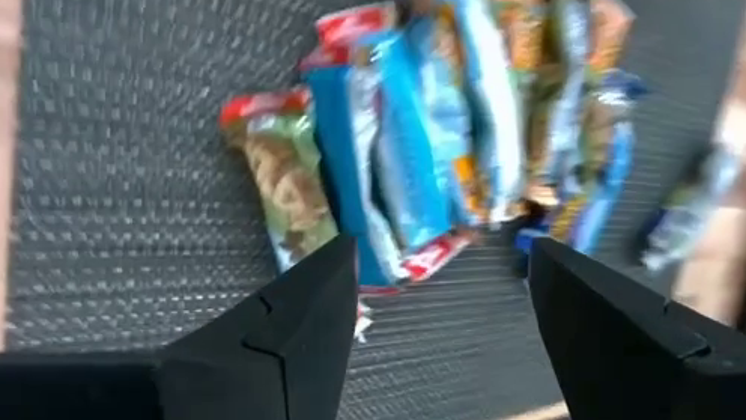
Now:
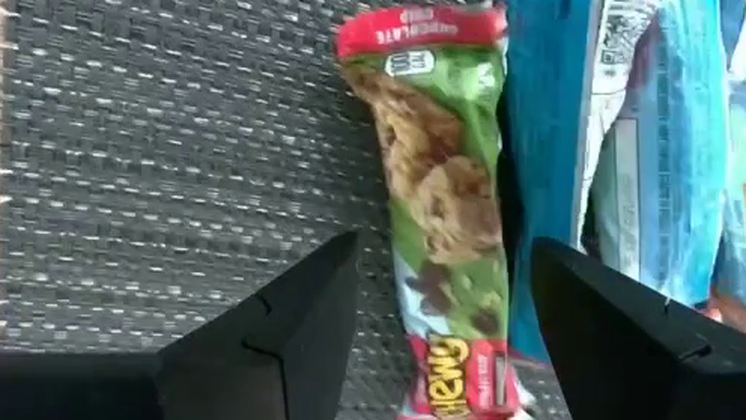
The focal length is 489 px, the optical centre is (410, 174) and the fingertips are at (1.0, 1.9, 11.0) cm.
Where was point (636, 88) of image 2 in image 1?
[380, 120]
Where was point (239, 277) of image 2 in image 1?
[173, 268]
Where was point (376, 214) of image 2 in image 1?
[255, 213]
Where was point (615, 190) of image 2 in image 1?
[385, 173]
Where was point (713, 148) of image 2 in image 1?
[428, 145]
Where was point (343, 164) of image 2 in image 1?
[231, 184]
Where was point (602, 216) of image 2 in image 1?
[382, 188]
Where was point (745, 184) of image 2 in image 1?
[453, 161]
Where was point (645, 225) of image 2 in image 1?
[403, 190]
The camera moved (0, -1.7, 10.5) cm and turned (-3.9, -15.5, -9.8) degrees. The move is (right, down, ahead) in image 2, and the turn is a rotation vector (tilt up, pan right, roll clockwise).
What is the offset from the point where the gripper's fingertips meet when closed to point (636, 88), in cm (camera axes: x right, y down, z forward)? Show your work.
Match in image 1: (380, 120)
Lens distortion: small
With the camera's turn undone = (380, 120) rotated by (3.9, 15.5, 9.8) degrees = (527, 91)
Parallax in x = 527 - 636 = -109 px
Pixels from centre = 527 - 410 = 117 px
Depth = (focal length · move right - pixels from centre · move ahead) / parallax = (489 · 0 - 117 · 10.5) / (-109) = (0 - 1228.5) / (-109) = -1228.5 / (-109) = 11.3 cm
Right of the camera = (x - centre x) · depth / focal length = (636 - 410) · 11.3 / 489 = 5.2 cm
Down from the camera = (y - centre y) · depth / focal length = (88 - 174) · 11.3 / 489 = -2.0 cm
From the fingertips = (right, down, depth) - fingertips = (5.2, -2.0, 11.3) - (1.0, 1.9, 11.0) = (4.2, -3.9, 0.3) cm
Would the fingertips close on that exact spot? no
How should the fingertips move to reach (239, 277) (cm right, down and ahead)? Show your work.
Match in image 1: (173, 268)
Lens distortion: small
With the camera's turn undone = (173, 268) rotated by (3.9, 15.5, 9.8) degrees = (313, 200)
Parallax in y = 200 - 277 = -77 px
Pixels from centre = 200 - 174 = 26 px
Depth = (focal length · move down - pixels from centre · move ahead) / parallax = (489 · (-1.7) - 26 · 10.5) / (-77) = (-831.3 - 273) / (-77) = -1104.3 / (-77) = 14.3 cm
Right of the camera = (x - centre x) · depth / focal length = (239 - 410) · 14.3 / 489 = -5.0 cm
Down from the camera = (y - centre y) · depth / focal length = (277 - 174) · 14.3 / 489 = 3.0 cm
From the fingertips = (right, down, depth) - fingertips = (-5.0, 3.0, 14.3) - (1.0, 1.9, 11.0) = (-6.0, 1.1, 3.3) cm
Would the fingertips close on that exact spot? no
